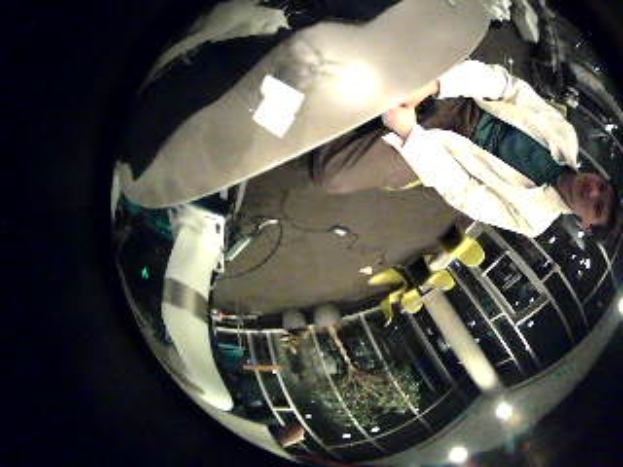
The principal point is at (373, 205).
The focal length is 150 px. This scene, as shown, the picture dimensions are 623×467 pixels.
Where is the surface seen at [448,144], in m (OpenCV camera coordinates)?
(0.238, -0.192, 0.411)

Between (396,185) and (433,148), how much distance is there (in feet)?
0.532

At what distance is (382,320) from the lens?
3667 mm

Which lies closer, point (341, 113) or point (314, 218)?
point (341, 113)

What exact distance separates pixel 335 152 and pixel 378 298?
389.8 cm

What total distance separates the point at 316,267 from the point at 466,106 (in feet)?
6.047

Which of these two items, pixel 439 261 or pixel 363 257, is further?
pixel 439 261

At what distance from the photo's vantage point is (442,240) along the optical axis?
2.484 m

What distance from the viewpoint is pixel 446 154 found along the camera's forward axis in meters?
0.408

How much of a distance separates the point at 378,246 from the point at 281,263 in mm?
1129

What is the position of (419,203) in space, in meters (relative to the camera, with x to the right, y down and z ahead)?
(0.511, -0.025, 1.586)

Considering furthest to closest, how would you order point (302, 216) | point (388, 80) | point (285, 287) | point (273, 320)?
point (273, 320)
point (285, 287)
point (302, 216)
point (388, 80)

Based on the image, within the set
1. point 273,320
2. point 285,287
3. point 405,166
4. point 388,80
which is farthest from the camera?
point 273,320

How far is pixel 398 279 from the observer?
2.295 metres

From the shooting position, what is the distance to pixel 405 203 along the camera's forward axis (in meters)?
1.487

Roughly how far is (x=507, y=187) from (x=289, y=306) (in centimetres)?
303.9

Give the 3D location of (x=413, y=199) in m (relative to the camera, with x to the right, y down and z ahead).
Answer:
(0.419, -0.064, 1.498)

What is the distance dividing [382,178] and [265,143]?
0.335 meters

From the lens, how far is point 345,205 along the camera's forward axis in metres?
1.185

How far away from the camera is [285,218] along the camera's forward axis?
1.016 m

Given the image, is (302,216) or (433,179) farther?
(302,216)

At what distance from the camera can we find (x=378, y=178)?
1.377ft

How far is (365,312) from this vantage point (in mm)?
2861
